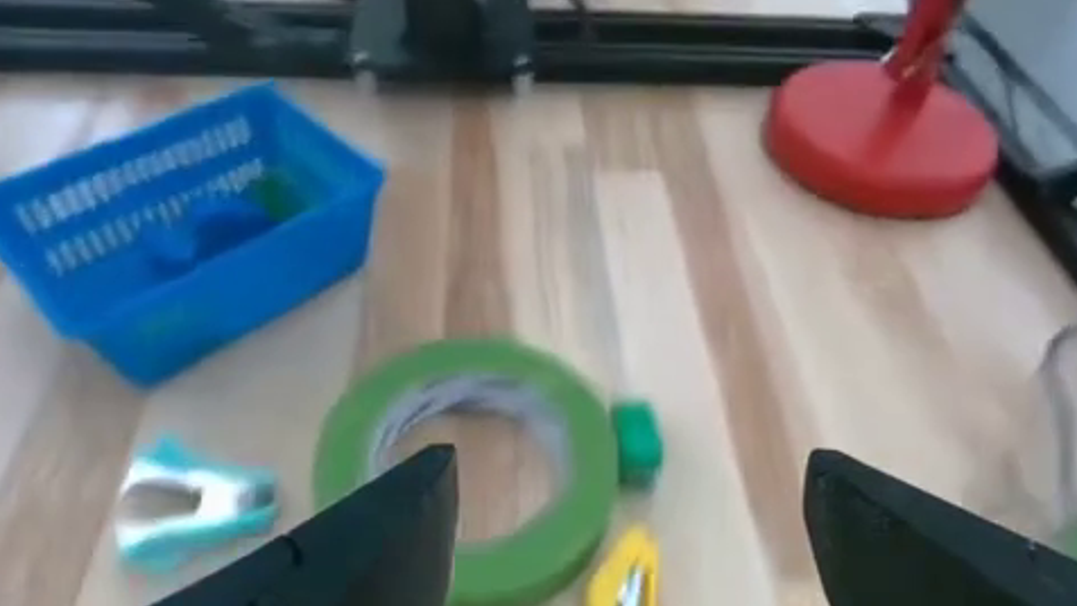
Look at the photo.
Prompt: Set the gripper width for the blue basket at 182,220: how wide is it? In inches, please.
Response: 6.1

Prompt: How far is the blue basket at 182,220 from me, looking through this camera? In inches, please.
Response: 15.4

